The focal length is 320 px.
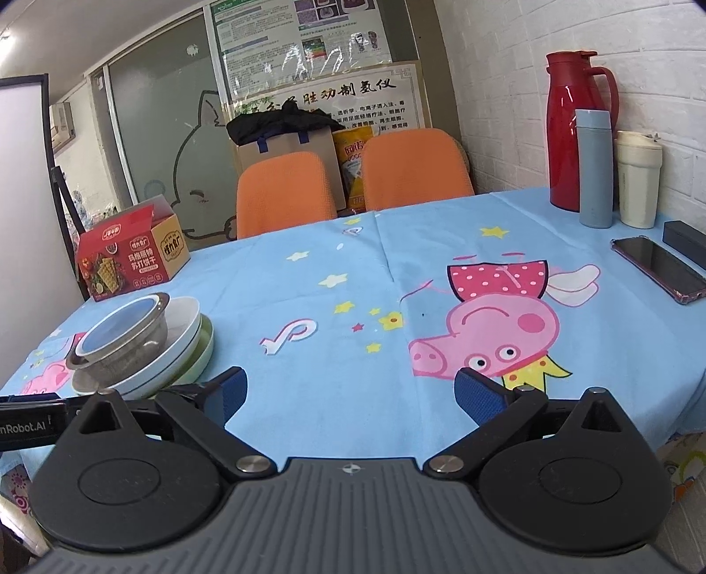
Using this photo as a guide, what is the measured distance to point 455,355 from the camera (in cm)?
24.7

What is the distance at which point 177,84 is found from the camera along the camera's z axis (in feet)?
4.167

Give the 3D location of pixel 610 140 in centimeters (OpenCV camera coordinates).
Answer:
(36.9, -21.3, 32.9)

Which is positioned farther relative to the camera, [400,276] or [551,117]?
[551,117]

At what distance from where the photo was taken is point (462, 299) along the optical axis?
0.318 metres

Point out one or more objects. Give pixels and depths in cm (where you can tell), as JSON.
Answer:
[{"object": "red thermos", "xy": [569, 133], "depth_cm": 42.8}, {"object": "cream cup", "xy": [638, 181]}, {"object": "phone", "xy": [658, 270]}, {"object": "grey-blue bottle", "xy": [594, 168], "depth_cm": 36.1}]

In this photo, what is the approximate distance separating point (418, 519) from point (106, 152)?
2.176 metres

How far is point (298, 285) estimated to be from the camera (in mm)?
421

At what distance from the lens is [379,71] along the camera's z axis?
4.077 feet

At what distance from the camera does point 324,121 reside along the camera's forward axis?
1207 millimetres

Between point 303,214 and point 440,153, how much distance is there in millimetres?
500

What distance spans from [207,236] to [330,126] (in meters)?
0.902

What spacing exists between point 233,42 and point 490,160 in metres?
1.281

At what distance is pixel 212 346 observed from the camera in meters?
0.329

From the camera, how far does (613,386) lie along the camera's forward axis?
6.71 inches

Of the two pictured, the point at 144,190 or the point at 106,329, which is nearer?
the point at 106,329

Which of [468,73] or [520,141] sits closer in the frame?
[520,141]

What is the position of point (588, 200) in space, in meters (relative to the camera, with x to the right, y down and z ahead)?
(0.354, -0.133, 0.391)
